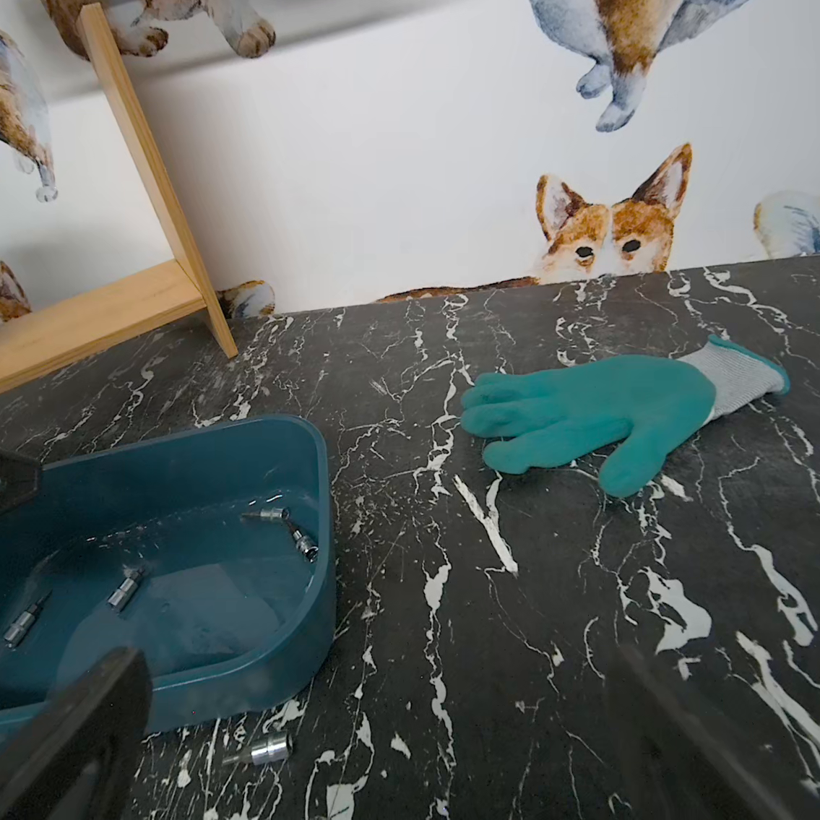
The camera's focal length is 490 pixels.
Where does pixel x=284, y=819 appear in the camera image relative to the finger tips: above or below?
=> below
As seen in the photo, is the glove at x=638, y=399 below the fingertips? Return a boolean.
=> false
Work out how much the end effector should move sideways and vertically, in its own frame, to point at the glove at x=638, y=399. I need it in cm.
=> 18.1 cm right, then 7.0 cm down
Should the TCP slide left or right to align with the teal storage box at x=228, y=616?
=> left
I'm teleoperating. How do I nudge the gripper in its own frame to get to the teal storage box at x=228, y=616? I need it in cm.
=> 9.3 cm left, then 15.9 cm down, then 14.5 cm forward
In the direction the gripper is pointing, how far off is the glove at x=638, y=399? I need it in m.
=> 0.243 m
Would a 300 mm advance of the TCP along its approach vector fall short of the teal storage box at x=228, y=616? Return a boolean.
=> false
